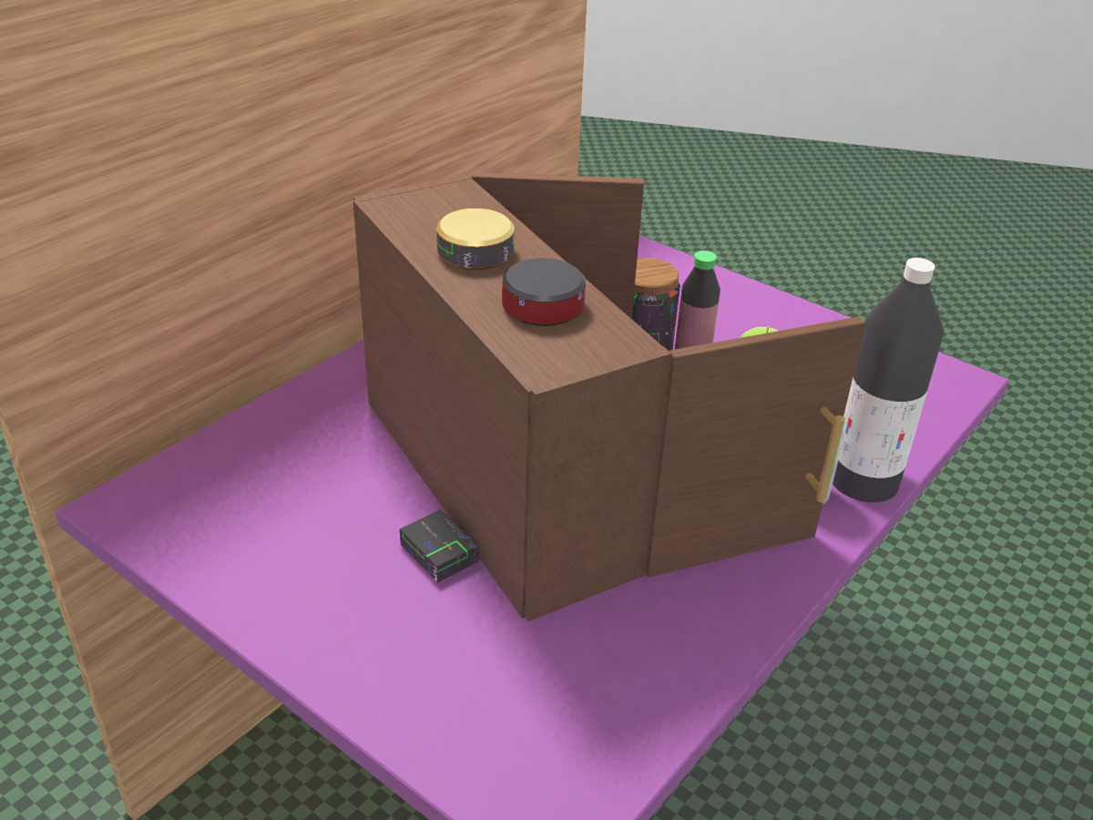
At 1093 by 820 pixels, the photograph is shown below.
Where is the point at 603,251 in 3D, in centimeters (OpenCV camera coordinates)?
(7.4, -20.6, 145.8)

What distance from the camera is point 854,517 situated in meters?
1.36

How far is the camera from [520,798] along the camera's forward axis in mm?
1034

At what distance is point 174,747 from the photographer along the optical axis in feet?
5.68

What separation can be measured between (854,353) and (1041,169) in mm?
3063

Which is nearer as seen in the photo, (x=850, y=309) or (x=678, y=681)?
(x=678, y=681)

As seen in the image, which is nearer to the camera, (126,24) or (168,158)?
(126,24)

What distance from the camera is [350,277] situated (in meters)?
1.62

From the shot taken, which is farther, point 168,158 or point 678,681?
point 168,158

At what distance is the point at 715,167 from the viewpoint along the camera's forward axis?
3737mm

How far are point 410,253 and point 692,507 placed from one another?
16.43 inches

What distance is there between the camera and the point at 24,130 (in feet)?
3.75

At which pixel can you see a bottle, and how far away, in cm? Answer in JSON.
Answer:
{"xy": [889, 387], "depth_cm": 128.5}

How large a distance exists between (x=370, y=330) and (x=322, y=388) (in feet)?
0.55

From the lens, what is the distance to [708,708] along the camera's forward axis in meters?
1.12

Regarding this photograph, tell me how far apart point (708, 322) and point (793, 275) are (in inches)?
66.20

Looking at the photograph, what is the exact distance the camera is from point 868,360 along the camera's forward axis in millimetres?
1288

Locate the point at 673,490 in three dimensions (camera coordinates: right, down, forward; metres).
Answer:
(0.136, 0.086, 1.196)
